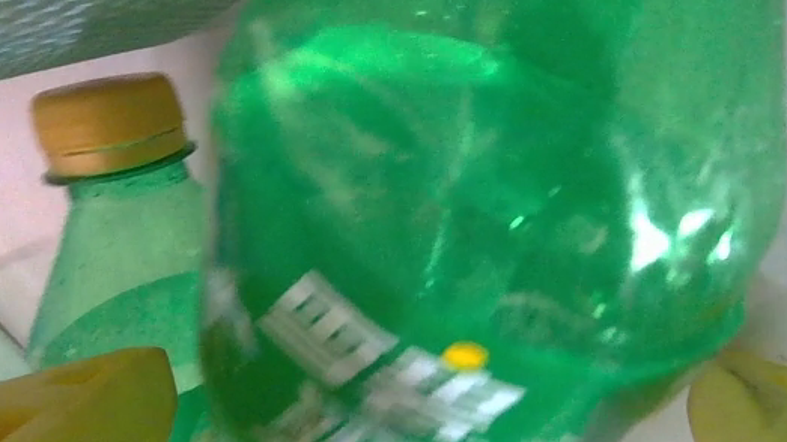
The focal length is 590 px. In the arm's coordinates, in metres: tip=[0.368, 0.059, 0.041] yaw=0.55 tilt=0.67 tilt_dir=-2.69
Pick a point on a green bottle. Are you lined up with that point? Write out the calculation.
Green bottle: pixel (124, 280)
Where the gripper would land if lowered vertically: (432, 379)
Error right in the picture ≈ -0.073 m
Error up in the picture ≈ -0.004 m
Picture right, in the arm's axes = (cos(yaw), sin(yaw)) = (cos(0.55), sin(0.55)) = (0.853, 0.523)
Picture up, in the arm's axes = (-sin(yaw), cos(yaw)) = (-0.523, 0.853)
Move = error right · picture right + error up · picture up = -0.073 · (0.853, 0.523) + (-0.004) · (-0.523, 0.853) = (-0.060, -0.042) m
Target = tip + move = (0.368, 0.059) + (-0.060, -0.042) = (0.308, 0.017) m
Length of the move = √((-0.060)² + (-0.042)²) = 0.073 m
Lined up (within 0.02 m)? 0.073 ≥ 0.02, so no
